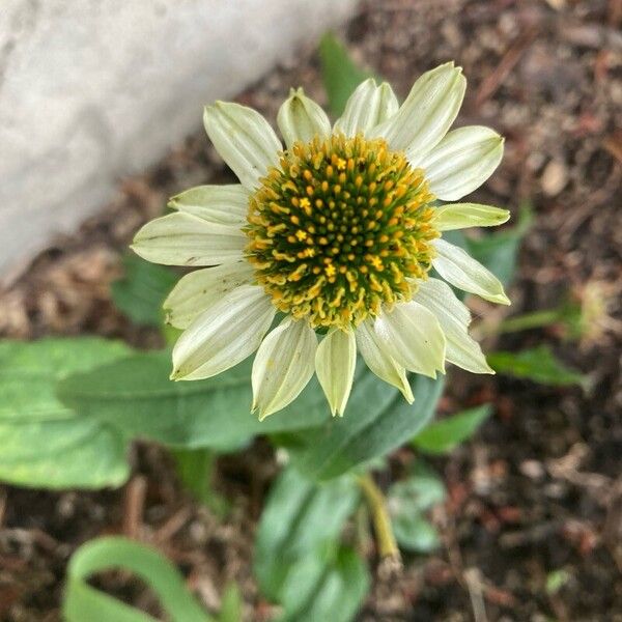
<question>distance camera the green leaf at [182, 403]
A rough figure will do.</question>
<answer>212 millimetres</answer>
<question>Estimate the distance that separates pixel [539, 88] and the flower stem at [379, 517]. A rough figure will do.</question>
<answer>132 millimetres</answer>
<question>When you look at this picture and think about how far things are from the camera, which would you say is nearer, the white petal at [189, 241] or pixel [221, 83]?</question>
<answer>the white petal at [189, 241]</answer>
